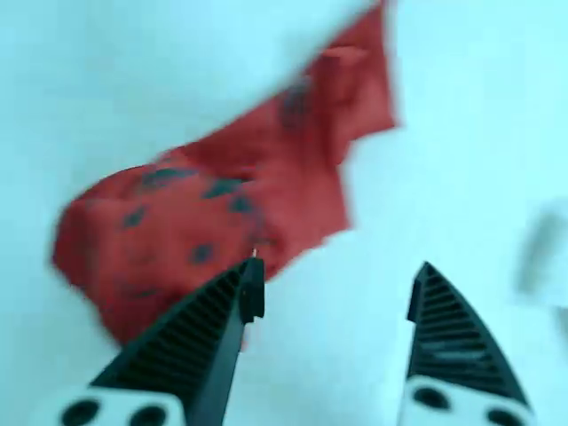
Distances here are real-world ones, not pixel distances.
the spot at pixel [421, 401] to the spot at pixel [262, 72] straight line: 8.6 inches
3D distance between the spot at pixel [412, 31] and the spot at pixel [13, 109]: 10.7 inches
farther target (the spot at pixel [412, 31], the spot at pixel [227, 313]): the spot at pixel [412, 31]
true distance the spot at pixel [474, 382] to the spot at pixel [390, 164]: 7.0 inches
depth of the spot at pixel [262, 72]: 9.9 inches
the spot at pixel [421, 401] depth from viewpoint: 2.9 inches
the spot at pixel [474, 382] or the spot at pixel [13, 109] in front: the spot at pixel [474, 382]
